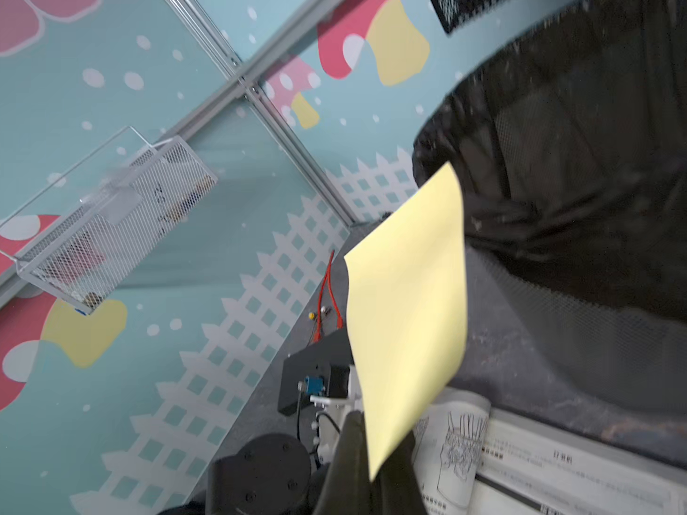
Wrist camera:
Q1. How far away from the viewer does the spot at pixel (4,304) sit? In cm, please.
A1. 49.2 cm

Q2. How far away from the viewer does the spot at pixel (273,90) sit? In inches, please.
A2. 27.5 in

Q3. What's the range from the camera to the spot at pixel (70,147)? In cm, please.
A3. 54.2 cm

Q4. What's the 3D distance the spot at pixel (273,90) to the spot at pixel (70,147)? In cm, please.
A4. 36.9 cm

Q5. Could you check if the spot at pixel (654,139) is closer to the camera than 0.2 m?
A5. no

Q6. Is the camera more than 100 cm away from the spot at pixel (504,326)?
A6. no

